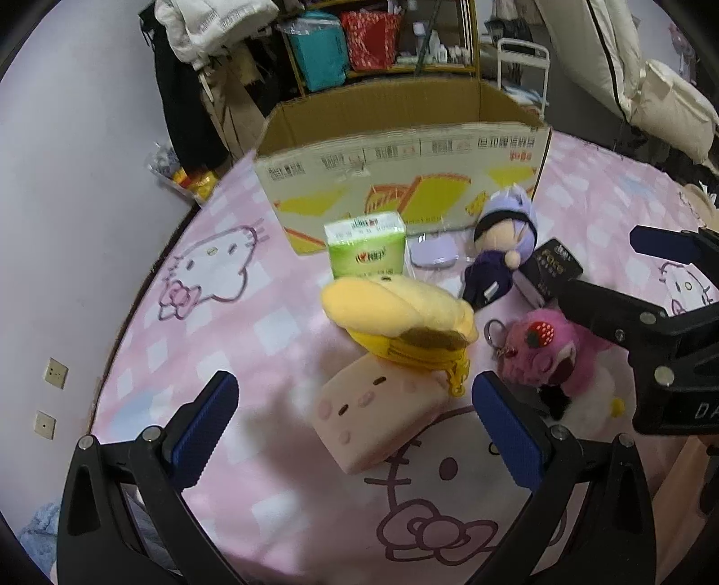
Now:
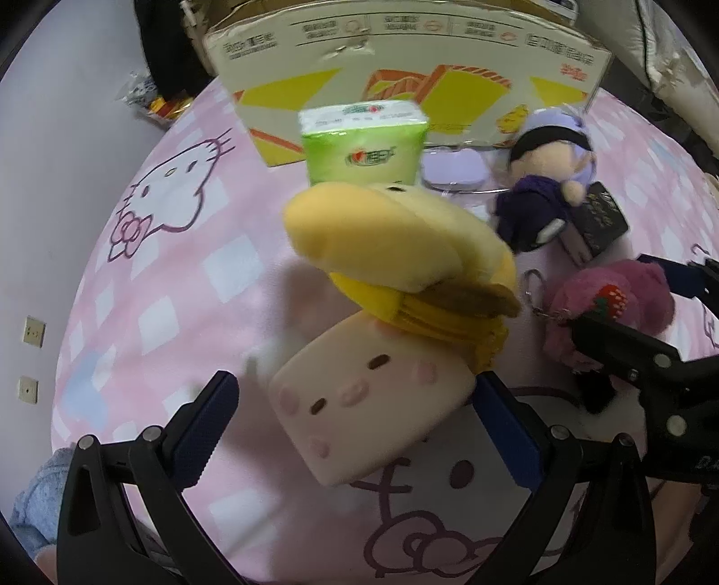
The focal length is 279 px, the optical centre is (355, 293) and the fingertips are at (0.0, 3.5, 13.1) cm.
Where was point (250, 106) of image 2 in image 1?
[286, 213]
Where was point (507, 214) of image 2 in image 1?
[470, 281]
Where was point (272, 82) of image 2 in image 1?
[302, 197]
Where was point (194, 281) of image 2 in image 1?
[245, 339]
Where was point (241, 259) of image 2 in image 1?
[282, 324]
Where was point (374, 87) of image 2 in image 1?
[372, 197]
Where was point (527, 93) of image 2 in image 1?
[485, 183]
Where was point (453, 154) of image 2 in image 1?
[434, 240]
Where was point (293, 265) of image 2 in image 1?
[322, 329]
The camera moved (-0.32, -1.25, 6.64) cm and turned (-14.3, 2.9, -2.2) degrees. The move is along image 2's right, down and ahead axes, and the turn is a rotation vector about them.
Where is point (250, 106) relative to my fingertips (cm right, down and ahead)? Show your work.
Same point in image 1: (286, 213)
Lens distortion: too large to triangulate
Estimated depth ≈ 12.5 cm
Right of the camera ≈ -6.0 cm
Down from the camera ≈ -10.7 cm
From the fingertips = (right, down, depth) - fingertips = (-6.0, -10.7, 12.5) - (0.0, 3.5, 13.1) = (-6.0, -14.2, -0.6) cm
Between the fingers? no
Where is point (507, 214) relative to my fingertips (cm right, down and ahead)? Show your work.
Same point in image 1: (470, 281)
Lens distortion: too large to triangulate
Estimated depth ≈ 12.9 cm
Right of the camera ≈ 8.1 cm
Down from the camera ≈ -4.2 cm
From the fingertips = (right, down, depth) - fingertips = (8.1, -4.2, 12.9) - (0.0, 3.5, 13.1) = (8.1, -7.7, -0.2) cm
Between the fingers? no
